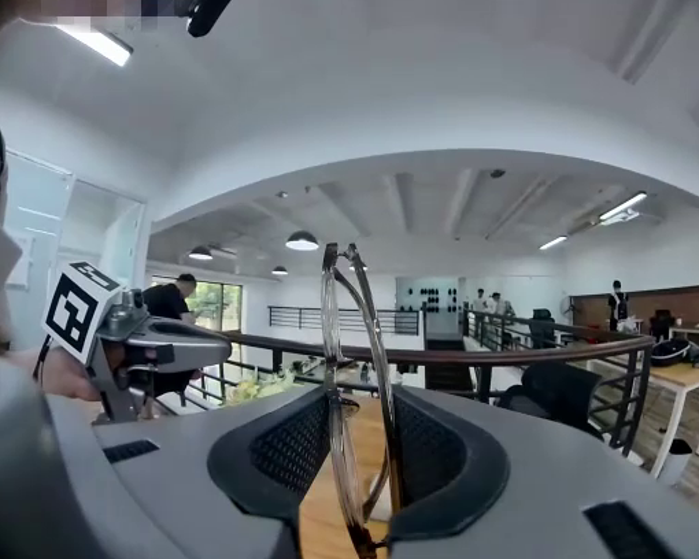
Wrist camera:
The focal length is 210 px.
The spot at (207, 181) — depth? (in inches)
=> 44.8in
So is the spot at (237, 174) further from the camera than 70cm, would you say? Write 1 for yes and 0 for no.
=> 1
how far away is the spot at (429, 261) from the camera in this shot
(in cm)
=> 414.7cm
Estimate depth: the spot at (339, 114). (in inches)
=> 36.0in
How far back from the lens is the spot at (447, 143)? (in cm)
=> 77.4cm
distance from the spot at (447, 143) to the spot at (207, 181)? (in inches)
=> 55.0in
